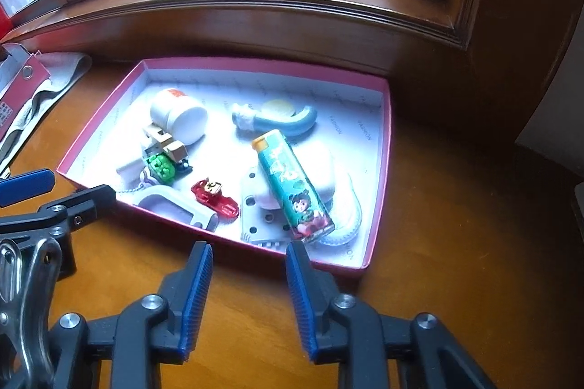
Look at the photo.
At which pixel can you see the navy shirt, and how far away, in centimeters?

No navy shirt in view, so I can't say.

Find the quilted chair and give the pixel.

I don't see a quilted chair.

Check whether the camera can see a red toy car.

Yes

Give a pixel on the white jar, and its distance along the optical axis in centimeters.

(x=178, y=114), 21.9 cm

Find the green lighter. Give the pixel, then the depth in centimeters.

(x=291, y=190), 16.1 cm

